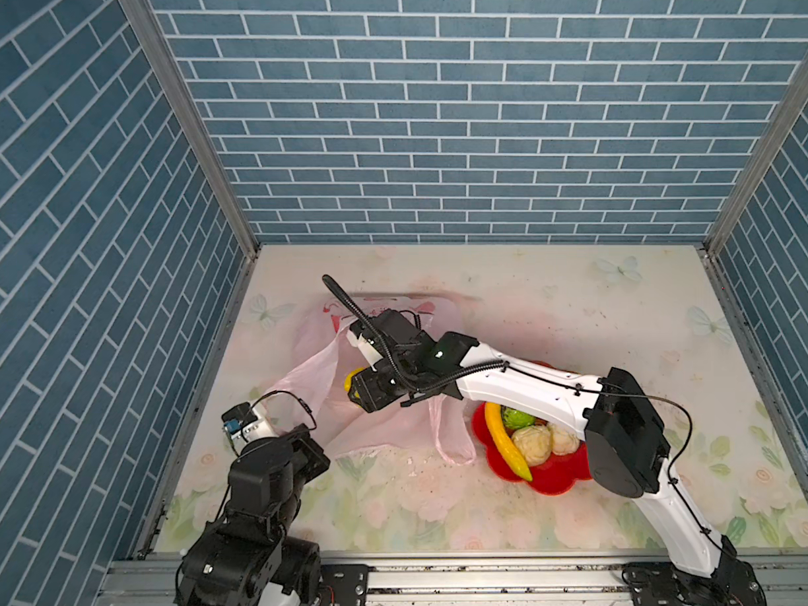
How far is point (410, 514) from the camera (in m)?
0.83
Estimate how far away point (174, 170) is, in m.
0.96
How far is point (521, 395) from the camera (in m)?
0.58
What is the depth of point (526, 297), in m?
1.14
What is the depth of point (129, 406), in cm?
81.7
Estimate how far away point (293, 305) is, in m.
1.11
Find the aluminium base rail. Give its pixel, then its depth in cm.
(790, 590), 77.1 cm
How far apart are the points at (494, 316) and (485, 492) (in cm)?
37.8
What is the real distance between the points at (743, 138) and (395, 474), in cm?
99.0
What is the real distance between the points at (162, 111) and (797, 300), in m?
1.29
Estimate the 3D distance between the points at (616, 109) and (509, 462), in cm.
71.8
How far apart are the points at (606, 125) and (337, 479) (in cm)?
86.9
